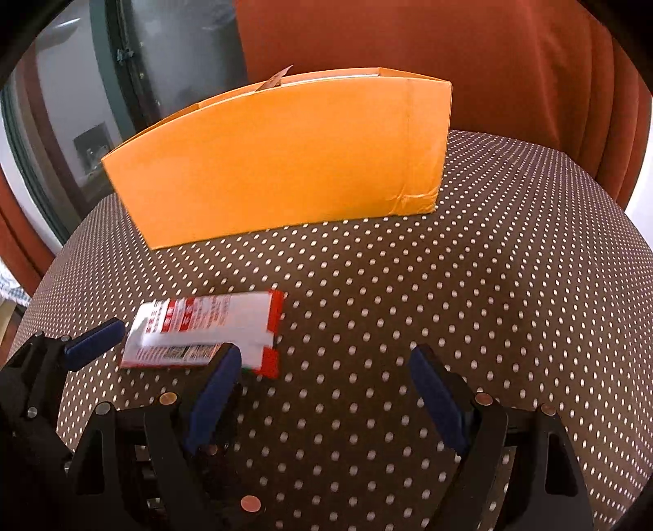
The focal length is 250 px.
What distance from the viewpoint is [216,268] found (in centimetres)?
18.8

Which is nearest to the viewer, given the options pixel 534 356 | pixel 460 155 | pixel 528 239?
pixel 534 356

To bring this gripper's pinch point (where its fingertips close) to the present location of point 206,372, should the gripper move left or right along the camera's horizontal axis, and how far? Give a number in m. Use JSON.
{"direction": "left", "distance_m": 0.047}

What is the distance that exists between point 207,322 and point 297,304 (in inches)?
2.42

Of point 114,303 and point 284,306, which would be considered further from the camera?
point 114,303

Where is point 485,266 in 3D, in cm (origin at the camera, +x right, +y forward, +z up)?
(11.5, 15.6, 0.9)

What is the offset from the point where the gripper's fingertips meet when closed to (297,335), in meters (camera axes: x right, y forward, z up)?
(-0.018, 0.012, 0.003)

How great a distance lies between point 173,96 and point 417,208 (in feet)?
2.319

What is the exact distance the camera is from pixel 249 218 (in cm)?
19.7

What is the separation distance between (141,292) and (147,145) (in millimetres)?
128

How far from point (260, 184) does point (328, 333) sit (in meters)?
0.116

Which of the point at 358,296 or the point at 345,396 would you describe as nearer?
the point at 345,396

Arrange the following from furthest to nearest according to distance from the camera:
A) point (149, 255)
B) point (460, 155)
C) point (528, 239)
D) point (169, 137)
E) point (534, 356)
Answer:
point (460, 155), point (149, 255), point (528, 239), point (169, 137), point (534, 356)

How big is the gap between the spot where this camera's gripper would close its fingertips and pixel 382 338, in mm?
30

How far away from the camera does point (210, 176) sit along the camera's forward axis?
16.2 centimetres

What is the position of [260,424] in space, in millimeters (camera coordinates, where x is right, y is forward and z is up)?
(-33, 109, -74)

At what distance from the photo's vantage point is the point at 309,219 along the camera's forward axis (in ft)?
0.656

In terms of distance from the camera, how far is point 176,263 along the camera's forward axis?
7.95 inches

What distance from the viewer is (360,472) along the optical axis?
3.49 inches

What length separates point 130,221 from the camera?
29.1 cm

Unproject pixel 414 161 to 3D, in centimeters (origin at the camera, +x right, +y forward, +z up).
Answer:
(6.3, 15.8, 8.4)

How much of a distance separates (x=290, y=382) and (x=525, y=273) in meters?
0.181

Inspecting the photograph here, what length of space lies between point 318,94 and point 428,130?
7.8 cm

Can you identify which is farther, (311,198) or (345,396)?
(311,198)

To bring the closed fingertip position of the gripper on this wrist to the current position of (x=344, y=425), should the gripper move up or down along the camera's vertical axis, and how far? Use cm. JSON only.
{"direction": "down", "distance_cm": 3.4}

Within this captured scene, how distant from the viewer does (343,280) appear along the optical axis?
6.46 inches

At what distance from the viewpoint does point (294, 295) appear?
0.161 metres
